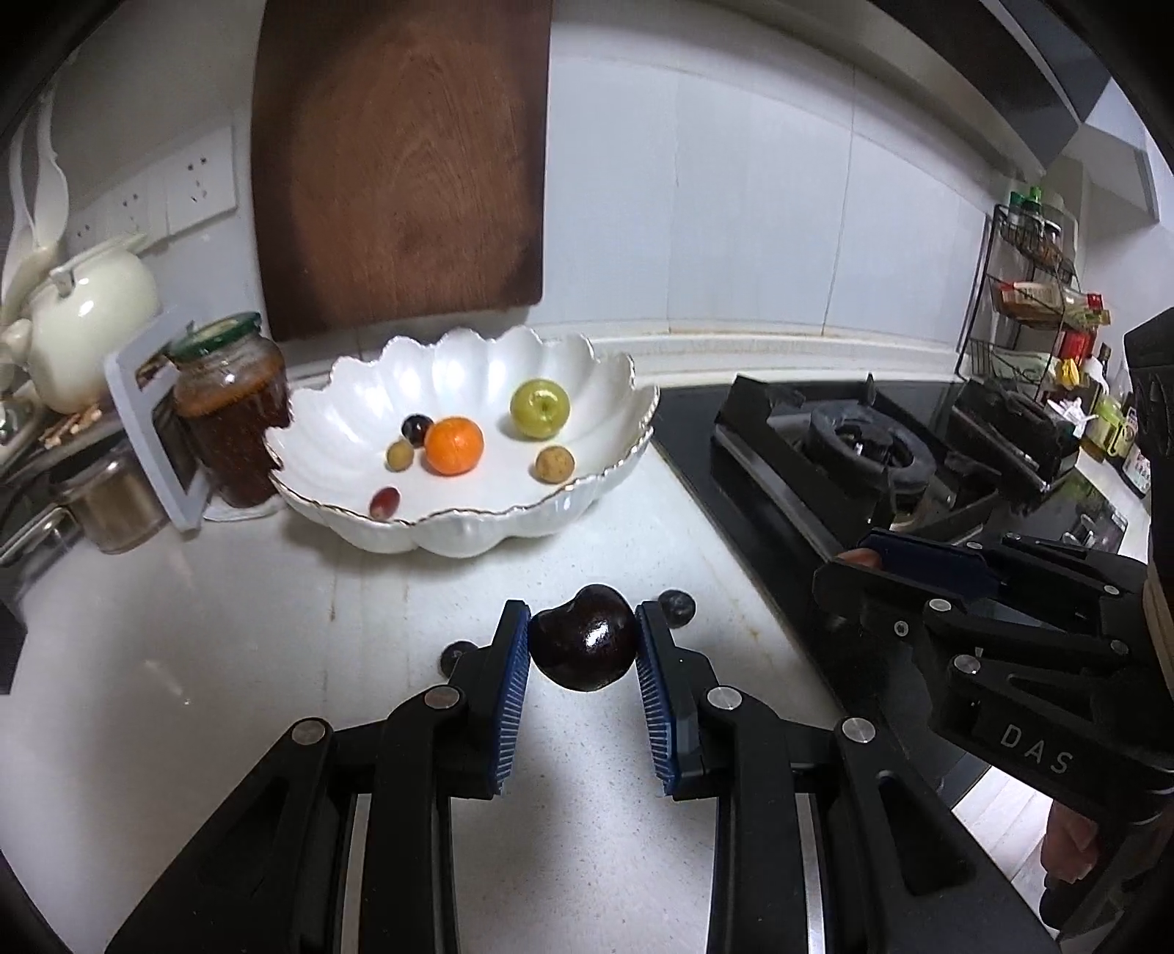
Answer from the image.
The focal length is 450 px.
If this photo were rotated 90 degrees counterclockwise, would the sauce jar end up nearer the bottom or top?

bottom

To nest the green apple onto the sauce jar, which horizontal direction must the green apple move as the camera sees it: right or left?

left

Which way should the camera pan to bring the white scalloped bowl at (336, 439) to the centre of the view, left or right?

left

